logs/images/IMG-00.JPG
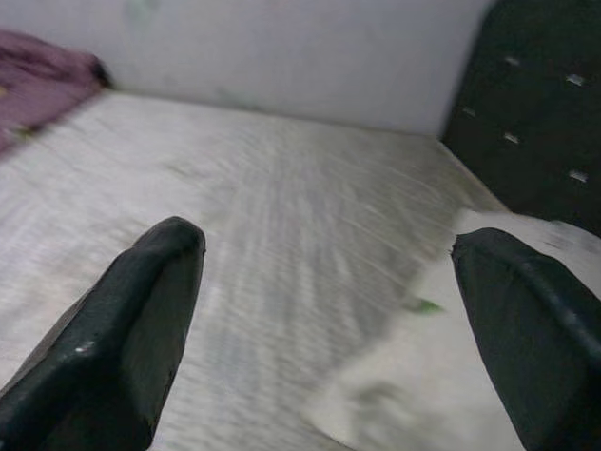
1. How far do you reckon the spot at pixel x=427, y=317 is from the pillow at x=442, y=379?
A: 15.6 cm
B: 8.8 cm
B
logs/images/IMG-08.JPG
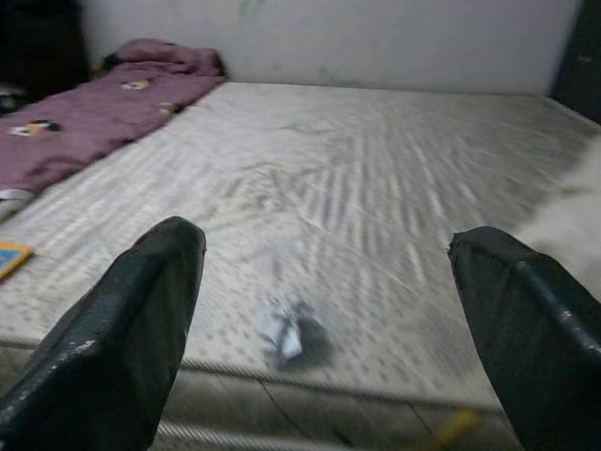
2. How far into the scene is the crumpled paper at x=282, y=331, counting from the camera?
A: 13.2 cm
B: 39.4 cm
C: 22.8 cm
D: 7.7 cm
B
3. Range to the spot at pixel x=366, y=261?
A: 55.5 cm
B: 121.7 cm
A
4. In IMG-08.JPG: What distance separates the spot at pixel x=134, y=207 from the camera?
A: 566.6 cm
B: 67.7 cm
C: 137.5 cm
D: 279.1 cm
B
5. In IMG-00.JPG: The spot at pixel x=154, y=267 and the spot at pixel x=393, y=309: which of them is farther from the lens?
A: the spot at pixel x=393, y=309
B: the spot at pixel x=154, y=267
A
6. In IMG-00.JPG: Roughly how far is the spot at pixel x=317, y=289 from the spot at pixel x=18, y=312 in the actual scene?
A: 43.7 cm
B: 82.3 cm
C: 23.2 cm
A
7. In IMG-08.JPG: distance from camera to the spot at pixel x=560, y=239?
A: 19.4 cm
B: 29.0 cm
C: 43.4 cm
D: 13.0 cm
C
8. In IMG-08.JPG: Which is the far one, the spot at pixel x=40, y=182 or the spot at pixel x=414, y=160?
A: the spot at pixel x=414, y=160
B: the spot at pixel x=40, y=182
A
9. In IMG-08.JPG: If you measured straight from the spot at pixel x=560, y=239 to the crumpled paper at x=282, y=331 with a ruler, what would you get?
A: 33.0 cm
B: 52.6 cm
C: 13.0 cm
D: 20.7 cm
A
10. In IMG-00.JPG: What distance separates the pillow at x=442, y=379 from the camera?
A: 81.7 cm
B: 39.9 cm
B
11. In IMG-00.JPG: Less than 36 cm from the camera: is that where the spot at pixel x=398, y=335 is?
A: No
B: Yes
A
